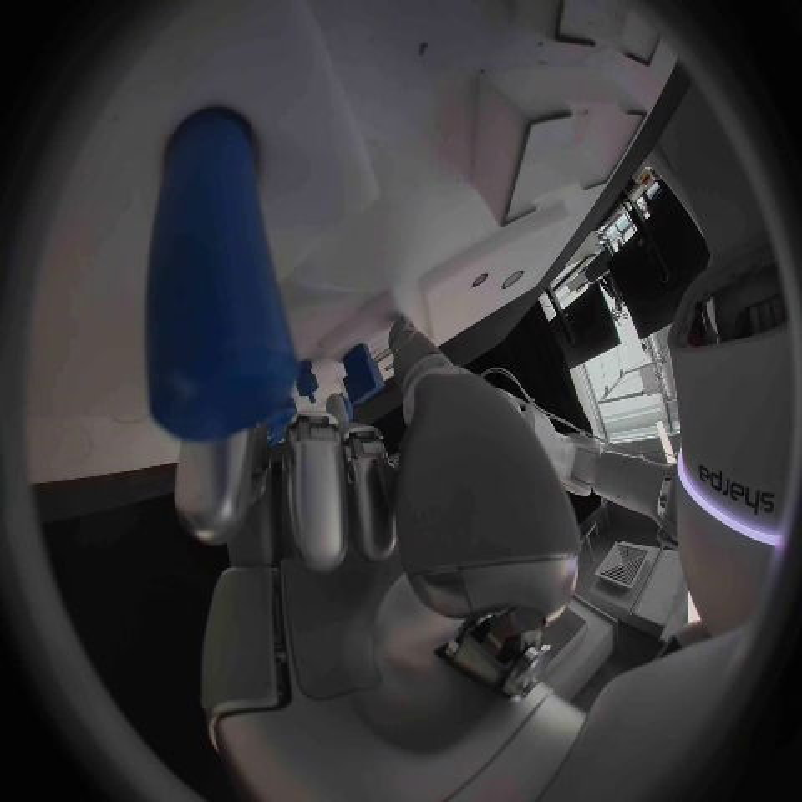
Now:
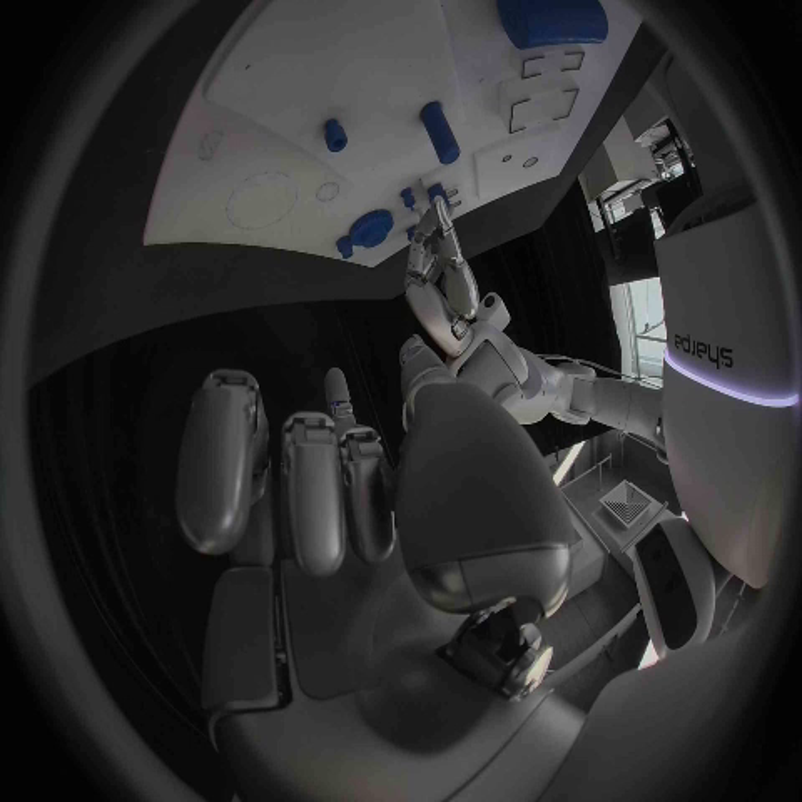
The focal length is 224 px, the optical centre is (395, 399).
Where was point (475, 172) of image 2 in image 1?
[427, 313]
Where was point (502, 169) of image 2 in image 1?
[468, 298]
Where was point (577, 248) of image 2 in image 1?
[533, 344]
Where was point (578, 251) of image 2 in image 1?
[535, 347]
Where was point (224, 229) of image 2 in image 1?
out of view
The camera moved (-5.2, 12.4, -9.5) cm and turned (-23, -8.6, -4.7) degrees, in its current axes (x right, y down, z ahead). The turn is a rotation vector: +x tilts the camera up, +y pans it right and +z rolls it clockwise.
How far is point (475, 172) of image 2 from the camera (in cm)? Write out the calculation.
Same point in image 1: (427, 313)
Lens distortion: too large to triangulate
Depth by eye ~ 21.4 cm
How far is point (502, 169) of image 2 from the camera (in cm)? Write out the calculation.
Same point in image 1: (468, 298)
Lens distortion: too large to triangulate
Depth by eye ~ 21.3 cm
